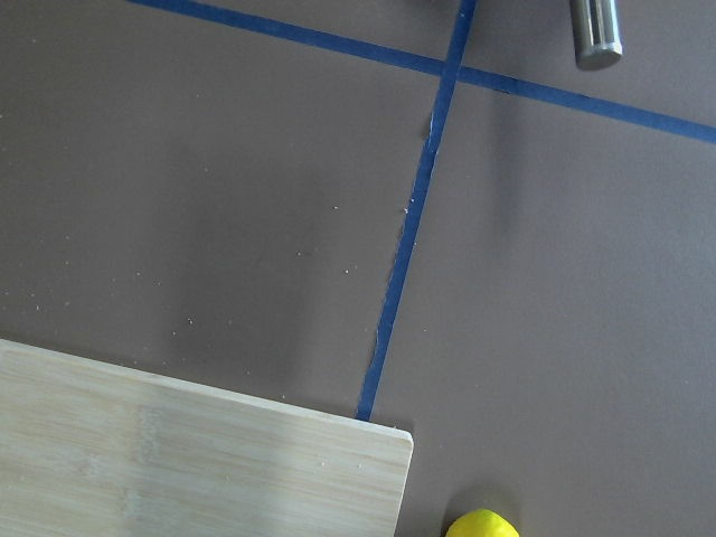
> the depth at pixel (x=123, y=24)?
about 34.2 centimeters
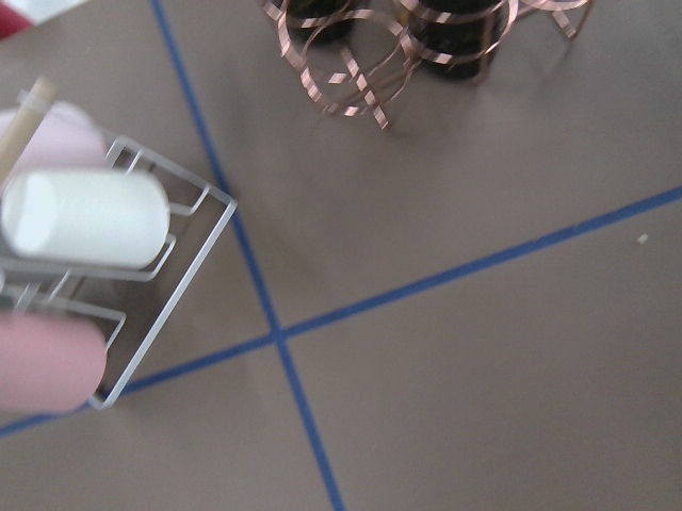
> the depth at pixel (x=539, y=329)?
about 39.6 centimeters
